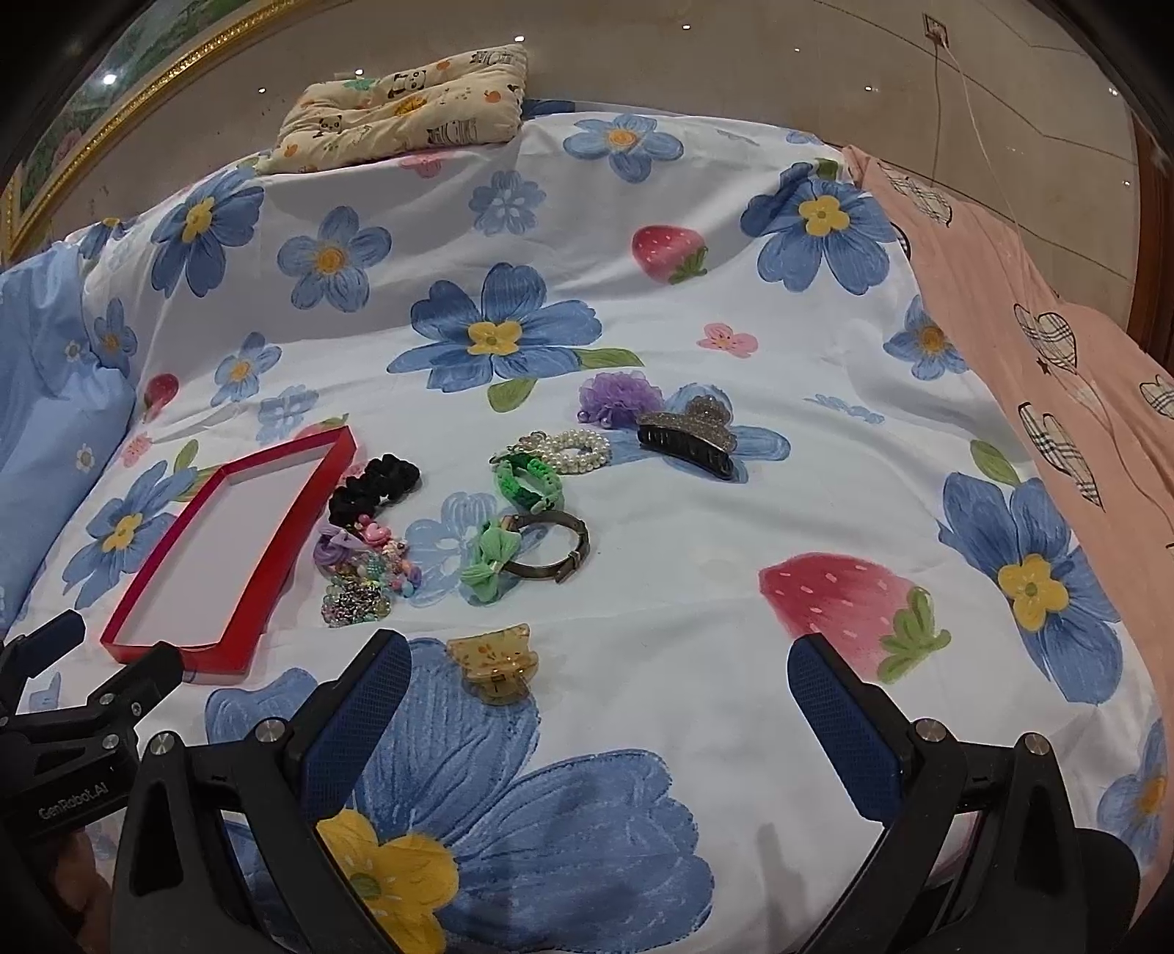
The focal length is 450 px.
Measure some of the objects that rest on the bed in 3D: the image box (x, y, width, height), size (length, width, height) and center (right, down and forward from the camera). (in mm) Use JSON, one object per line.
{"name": "glittery hair clip", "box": [446, 624, 93, 80], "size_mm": [42, 26, 22], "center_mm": [-45, 92, 203]}
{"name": "green bow hair tie", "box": [460, 523, 62, 80], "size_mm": [38, 21, 21], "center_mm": [-58, 50, 265]}
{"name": "colorful beaded hair tie", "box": [460, 509, 130, 94], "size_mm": [82, 61, 21], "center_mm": [-41, 37, 282]}

